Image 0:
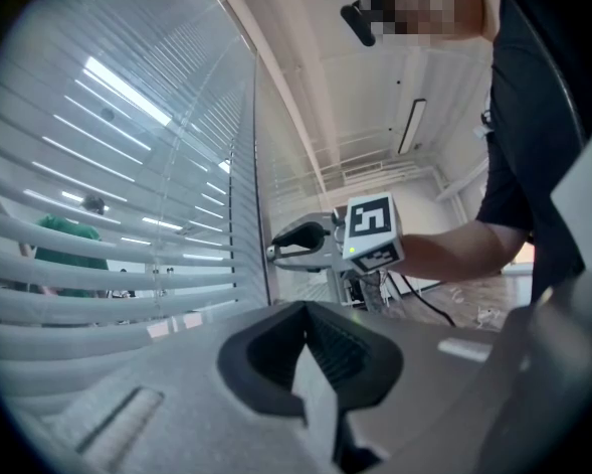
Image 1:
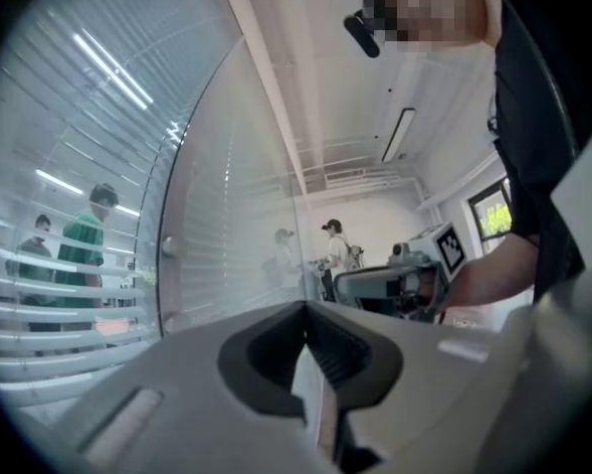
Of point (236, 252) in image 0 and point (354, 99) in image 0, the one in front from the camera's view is point (236, 252) in image 0.
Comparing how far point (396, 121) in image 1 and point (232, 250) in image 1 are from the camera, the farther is point (396, 121) in image 1.
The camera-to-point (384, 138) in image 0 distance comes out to 8.7 ft.
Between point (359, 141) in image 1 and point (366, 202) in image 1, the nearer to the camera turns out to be point (359, 141) in image 1.
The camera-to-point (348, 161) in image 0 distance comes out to 10.6 ft.
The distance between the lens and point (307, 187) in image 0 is 3.4 ft.
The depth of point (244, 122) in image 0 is 1.0 ft.
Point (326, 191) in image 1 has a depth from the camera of 11.0 ft.
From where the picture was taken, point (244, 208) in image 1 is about 1.4 ft away.
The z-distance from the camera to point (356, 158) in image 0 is 10.4 ft.
